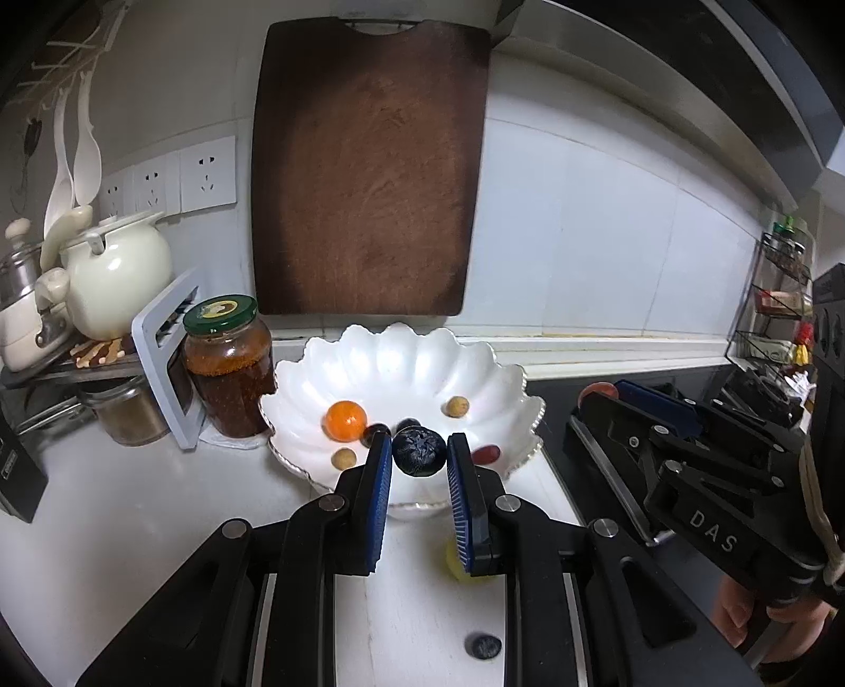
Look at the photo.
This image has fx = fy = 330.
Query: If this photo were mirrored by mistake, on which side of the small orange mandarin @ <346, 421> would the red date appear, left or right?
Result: left
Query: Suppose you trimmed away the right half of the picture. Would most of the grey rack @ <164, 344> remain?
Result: yes
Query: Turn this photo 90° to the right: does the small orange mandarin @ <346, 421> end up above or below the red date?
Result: above
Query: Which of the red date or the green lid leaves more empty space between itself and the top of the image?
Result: the red date
